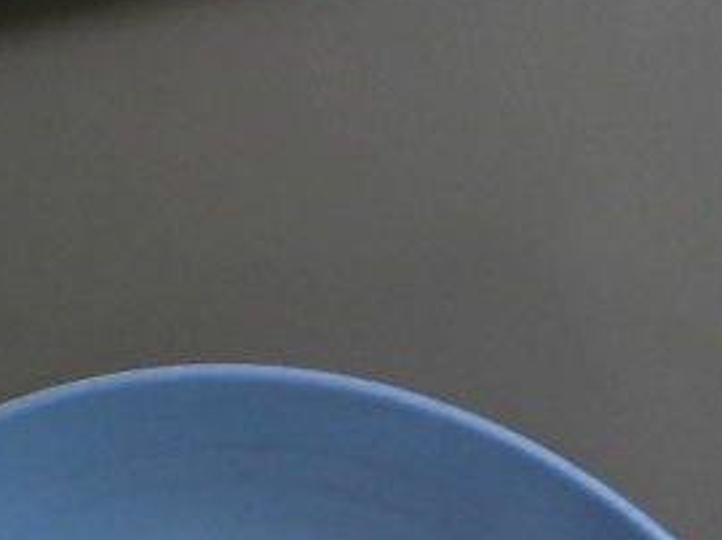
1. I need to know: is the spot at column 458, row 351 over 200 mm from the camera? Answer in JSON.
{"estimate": true}
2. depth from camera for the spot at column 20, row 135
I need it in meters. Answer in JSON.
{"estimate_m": 0.252}
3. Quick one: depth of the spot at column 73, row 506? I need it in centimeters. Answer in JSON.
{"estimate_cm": 22.0}
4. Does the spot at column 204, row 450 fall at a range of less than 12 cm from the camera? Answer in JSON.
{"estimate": false}
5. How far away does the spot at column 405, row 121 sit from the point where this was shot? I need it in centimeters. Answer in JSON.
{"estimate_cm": 24.8}
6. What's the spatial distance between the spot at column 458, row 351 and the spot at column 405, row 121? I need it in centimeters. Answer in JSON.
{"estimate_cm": 4.7}
